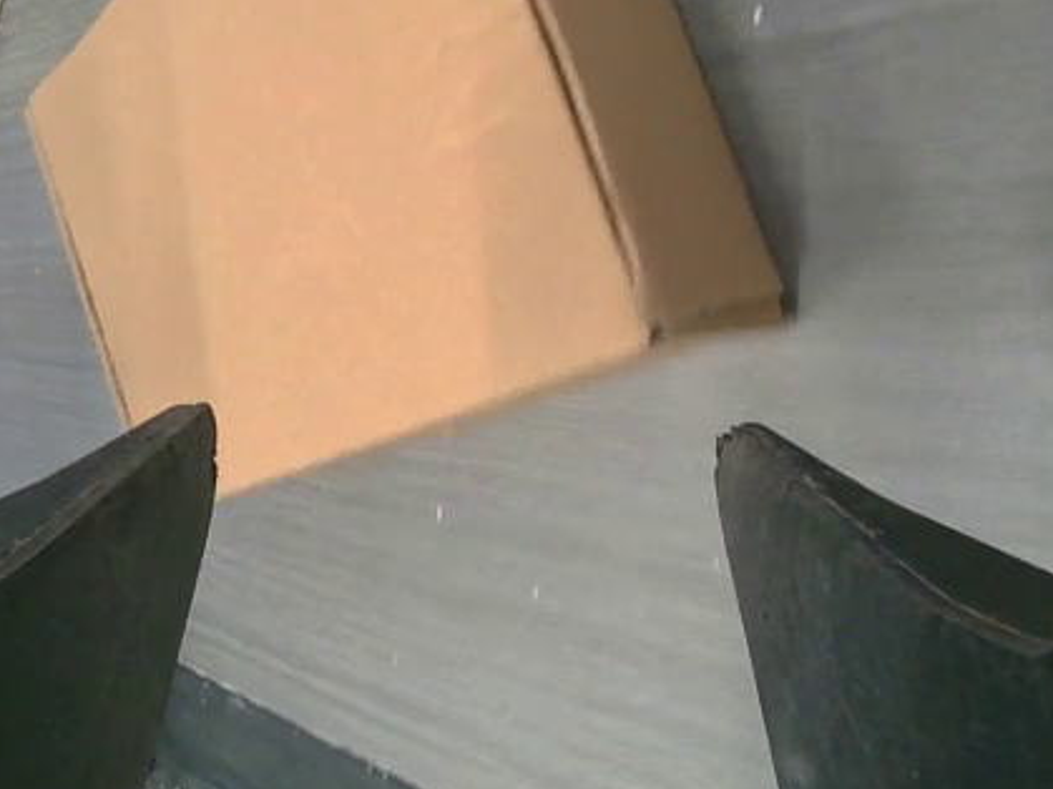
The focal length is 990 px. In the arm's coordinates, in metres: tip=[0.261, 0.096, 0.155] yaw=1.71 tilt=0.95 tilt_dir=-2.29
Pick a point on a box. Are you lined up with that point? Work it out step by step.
Box: pixel (390, 167)
Going straight down, the gripper lands at: (849, 303)
Offset right in the image ≈ -0.105 m
Offset up in the image ≈ 0.032 m
Image right, in the arm's axes = (cos(yaw), sin(yaw)) = (cos(1.71), sin(1.71)) = (-0.139, 0.990)
Image up, in the arm's axes = (-sin(yaw), cos(yaw)) = (-0.990, -0.139)
Move = offset right · image right + offset up · image up = -0.105 · (-0.139, 0.990) + 0.032 · (-0.990, -0.139) = (-0.017, -0.108) m
New position = tip + move = (0.261, 0.096) + (-0.017, -0.108) = (0.244, -0.012) m
Distance to move = √((-0.017)² + (-0.108)²) = 0.109 m
Lined up (within 0.02 m)? 0.109 ≥ 0.02, so no
